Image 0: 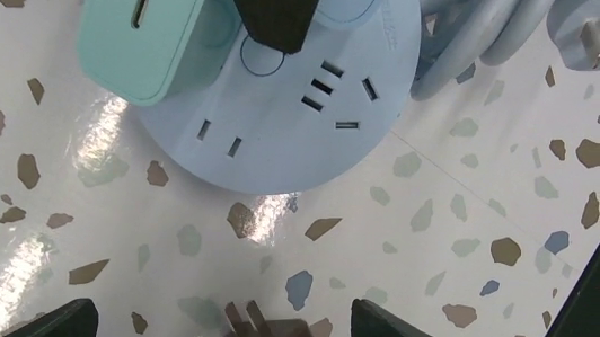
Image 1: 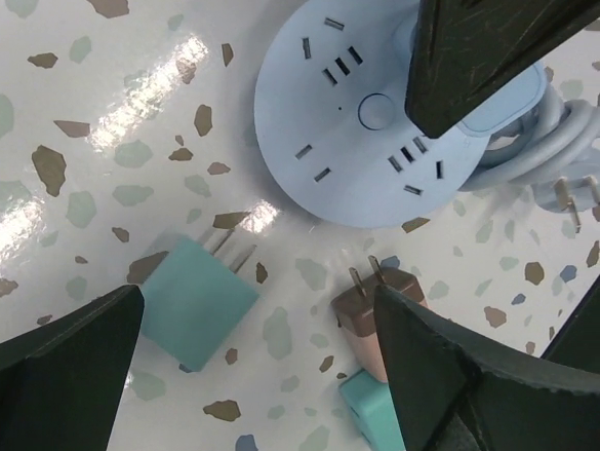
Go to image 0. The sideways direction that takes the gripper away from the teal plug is right.
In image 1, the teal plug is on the left.
